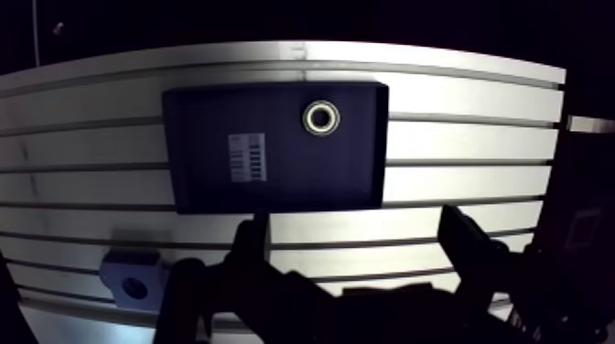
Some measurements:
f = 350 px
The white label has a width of 36 millimetres.
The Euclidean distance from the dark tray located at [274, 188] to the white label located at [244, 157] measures 44 millimetres.
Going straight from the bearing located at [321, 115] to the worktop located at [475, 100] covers 173 millimetres.
